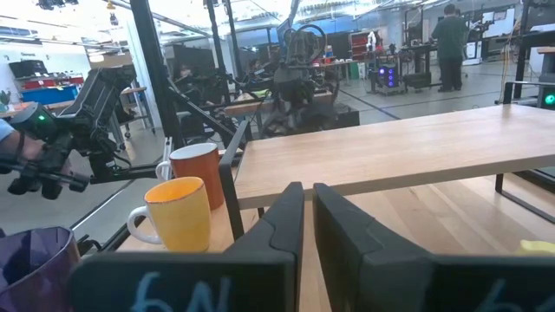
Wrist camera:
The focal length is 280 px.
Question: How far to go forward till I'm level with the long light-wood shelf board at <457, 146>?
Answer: Approximately 183 mm

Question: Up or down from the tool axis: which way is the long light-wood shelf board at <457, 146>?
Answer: Down

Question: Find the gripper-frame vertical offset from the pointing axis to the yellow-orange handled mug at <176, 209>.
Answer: Down by 148 mm

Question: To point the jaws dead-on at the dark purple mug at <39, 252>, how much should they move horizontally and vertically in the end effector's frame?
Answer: Left by 206 mm; down by 100 mm

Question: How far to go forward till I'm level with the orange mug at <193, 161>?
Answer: Approximately 376 mm

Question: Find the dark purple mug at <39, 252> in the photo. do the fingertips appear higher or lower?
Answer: Higher

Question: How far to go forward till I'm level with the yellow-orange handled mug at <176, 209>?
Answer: Approximately 235 mm

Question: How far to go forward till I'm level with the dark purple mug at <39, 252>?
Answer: Approximately 89 mm

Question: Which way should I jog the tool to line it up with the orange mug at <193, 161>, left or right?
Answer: Left

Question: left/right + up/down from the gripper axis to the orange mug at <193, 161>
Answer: Left by 161 mm; down by 134 mm

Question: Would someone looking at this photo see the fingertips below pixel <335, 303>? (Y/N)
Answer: N

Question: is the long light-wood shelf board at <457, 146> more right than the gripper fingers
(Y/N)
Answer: Y

